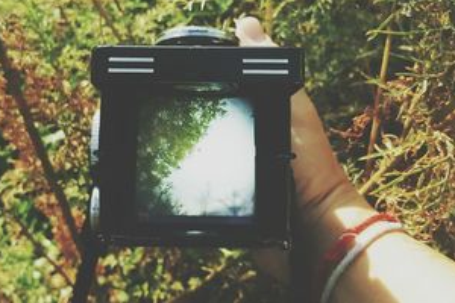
Operator: At what distance from the camera does the black camera hood appear, in inches? Format: JSON
Robot: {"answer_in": 22.0}
Operator: Depth of the vintage camera from the viewer, in inches? Format: JSON
Robot: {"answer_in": 23.1}
Operator: Which sits further from the lens, point 114,103 or point 345,37? Format: JSON
Robot: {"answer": "point 345,37"}
Operator: Does the camera see point 361,18 from a shorter distance than the red bracelet at 345,247? Format: JSON
Robot: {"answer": false}
Operator: distance from camera to point 176,179, in inches? Format: JSON
Robot: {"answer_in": 22.9}
Operator: Distance from the red bracelet at 345,247 to point 176,179, in inches? Format: JSON
Robot: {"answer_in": 4.2}
